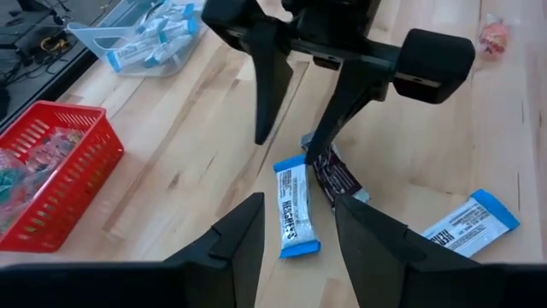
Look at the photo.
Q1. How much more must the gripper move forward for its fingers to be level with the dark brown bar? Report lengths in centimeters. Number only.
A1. 11.3

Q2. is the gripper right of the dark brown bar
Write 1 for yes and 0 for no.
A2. 0

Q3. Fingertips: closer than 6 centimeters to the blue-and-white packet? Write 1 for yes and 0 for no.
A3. 0

